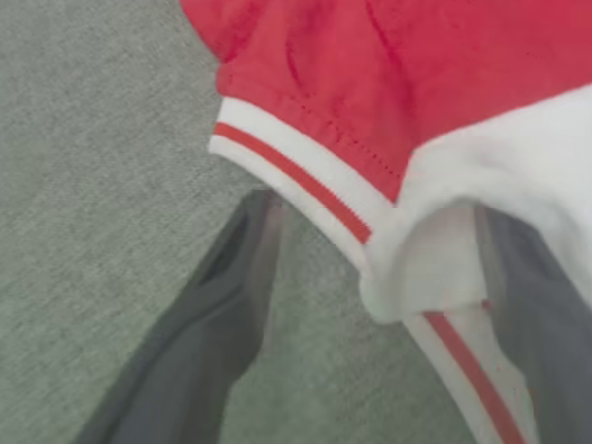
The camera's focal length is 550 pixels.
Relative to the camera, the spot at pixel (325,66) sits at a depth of 0.142 meters.
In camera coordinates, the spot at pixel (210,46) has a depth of 0.162 meters.
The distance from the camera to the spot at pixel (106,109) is 0.174 meters.
